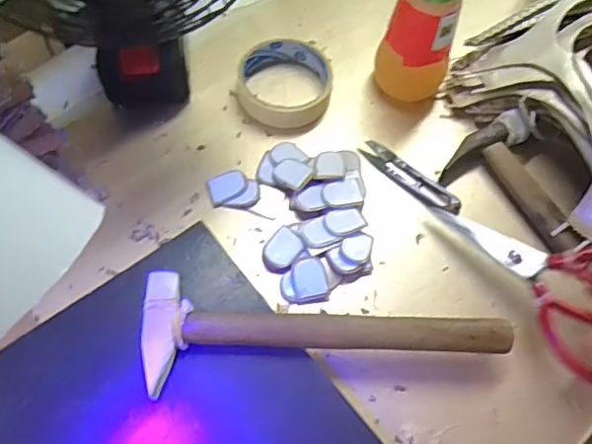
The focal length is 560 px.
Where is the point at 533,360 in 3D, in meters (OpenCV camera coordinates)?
(0.177, 0.104, 0.419)

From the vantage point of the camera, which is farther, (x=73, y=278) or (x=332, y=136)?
(x=332, y=136)

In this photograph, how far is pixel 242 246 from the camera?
0.449m

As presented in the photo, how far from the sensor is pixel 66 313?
1.292ft

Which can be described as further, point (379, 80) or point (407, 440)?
point (379, 80)

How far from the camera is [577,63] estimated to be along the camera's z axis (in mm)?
457

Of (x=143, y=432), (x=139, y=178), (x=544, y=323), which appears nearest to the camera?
(x=143, y=432)

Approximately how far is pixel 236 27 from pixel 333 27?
0.321 ft

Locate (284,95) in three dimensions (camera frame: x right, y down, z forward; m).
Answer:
(-0.011, -0.117, 0.519)

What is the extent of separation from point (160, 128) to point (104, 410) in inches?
9.64

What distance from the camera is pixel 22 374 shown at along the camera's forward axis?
0.377 metres

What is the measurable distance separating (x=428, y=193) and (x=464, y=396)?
0.543 ft

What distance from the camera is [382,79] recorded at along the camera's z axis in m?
0.518

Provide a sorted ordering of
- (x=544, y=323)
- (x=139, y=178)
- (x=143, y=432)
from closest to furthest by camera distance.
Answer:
(x=143, y=432) < (x=544, y=323) < (x=139, y=178)

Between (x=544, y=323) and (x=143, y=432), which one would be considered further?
(x=544, y=323)

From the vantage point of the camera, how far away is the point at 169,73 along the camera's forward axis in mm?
476

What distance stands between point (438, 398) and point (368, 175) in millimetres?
189

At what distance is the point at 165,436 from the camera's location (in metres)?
0.364

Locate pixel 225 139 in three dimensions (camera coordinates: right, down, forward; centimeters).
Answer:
(-6.2, -7.3, 49.5)

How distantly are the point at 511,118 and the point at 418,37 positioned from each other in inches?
4.29

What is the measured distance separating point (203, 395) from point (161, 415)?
0.030 m

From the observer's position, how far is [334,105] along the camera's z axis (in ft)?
1.702

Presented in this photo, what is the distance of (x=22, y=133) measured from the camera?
446 mm
